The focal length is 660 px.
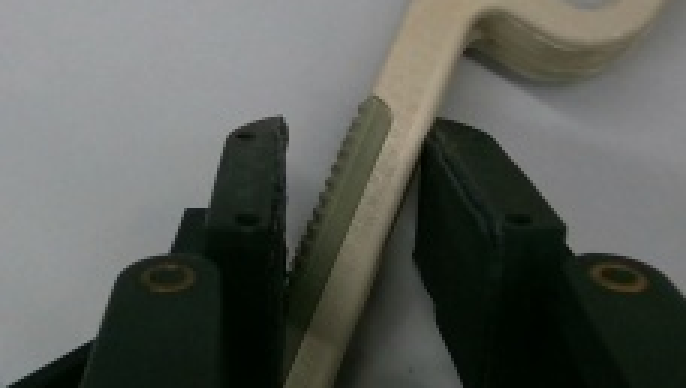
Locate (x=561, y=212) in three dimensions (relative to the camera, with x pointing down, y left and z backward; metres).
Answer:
(0.003, -0.036, -0.110)

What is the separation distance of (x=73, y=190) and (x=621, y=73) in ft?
0.334

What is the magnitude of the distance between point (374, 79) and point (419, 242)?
2.9 cm

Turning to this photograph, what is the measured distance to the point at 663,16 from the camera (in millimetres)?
112

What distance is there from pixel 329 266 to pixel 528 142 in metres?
0.040

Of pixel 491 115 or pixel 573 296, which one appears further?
pixel 491 115

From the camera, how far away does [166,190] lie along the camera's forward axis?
0.121 metres

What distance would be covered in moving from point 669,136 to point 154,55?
9.4 centimetres

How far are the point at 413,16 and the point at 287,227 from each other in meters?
0.042

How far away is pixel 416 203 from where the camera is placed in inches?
3.73

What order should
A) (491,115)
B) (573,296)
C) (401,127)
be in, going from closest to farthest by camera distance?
(573,296), (401,127), (491,115)

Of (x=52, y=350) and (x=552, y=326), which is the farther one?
(x=52, y=350)

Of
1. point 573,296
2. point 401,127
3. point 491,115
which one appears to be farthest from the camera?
point 491,115

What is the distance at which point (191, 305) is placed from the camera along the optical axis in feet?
0.213

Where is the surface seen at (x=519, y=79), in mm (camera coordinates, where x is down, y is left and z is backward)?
(-20, -30, -114)

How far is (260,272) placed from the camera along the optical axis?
0.240 feet

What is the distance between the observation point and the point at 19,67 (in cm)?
13.0

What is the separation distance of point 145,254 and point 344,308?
0.041 metres

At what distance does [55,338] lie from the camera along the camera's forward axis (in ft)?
0.394

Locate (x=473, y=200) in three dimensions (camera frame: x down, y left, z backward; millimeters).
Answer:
(1, -15, -76)

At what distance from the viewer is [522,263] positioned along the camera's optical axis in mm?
71

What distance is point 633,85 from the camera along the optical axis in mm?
111

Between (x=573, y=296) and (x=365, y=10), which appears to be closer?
(x=573, y=296)
